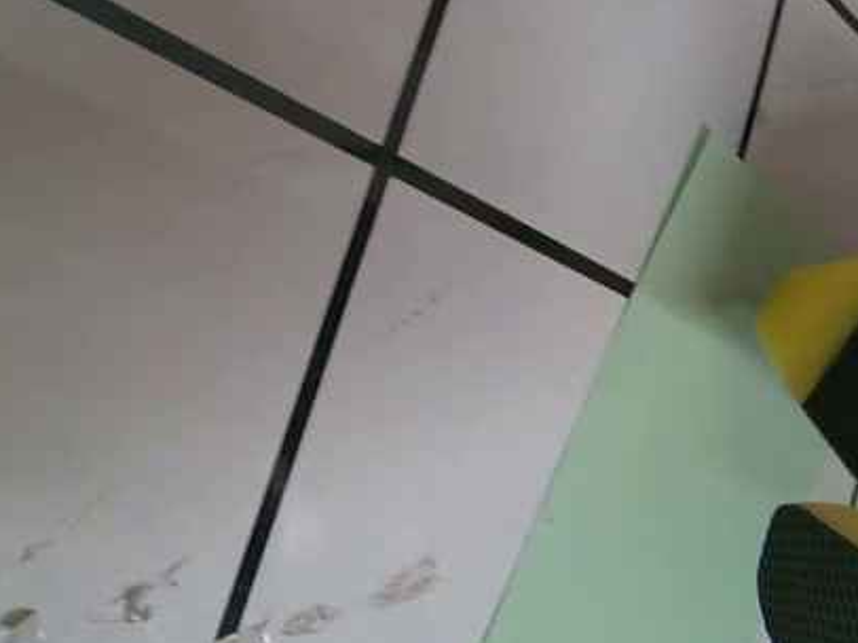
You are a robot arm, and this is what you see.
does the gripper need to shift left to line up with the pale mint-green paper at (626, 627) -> no
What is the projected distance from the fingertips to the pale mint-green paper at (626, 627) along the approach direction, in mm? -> 63
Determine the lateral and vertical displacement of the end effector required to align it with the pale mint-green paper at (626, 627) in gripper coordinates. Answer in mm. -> 63 to the right / 94 down
